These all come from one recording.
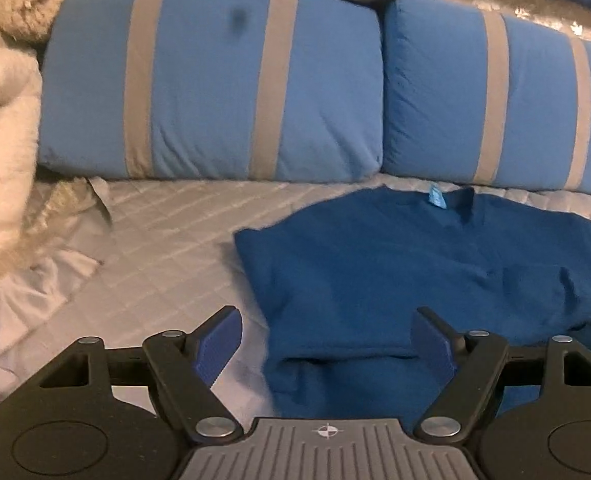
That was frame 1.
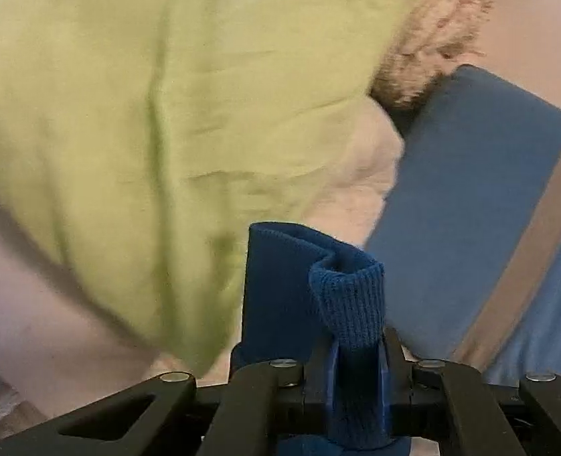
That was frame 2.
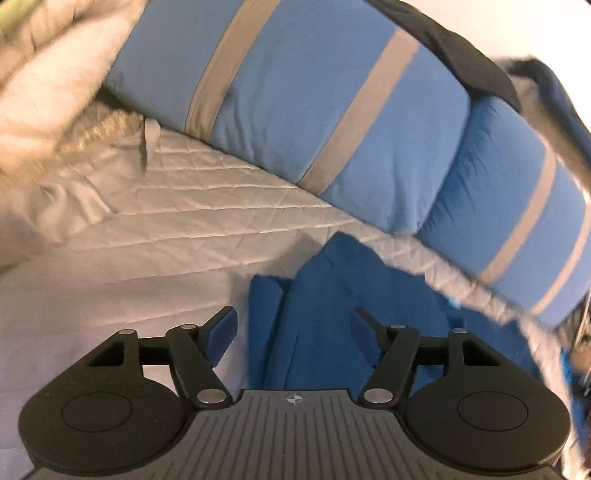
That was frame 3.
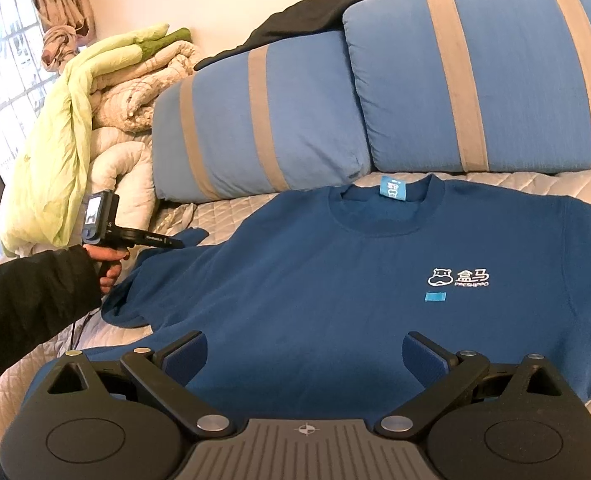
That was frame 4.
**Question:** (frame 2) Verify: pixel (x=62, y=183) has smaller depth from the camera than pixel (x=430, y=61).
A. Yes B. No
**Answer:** A.

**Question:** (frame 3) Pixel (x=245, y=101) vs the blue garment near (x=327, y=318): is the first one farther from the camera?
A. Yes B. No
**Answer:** A.

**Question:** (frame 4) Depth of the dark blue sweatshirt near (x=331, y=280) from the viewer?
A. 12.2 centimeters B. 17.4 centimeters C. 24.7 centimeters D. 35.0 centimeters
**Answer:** D.

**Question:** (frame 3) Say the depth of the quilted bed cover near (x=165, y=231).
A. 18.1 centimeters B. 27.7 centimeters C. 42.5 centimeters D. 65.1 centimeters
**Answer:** B.

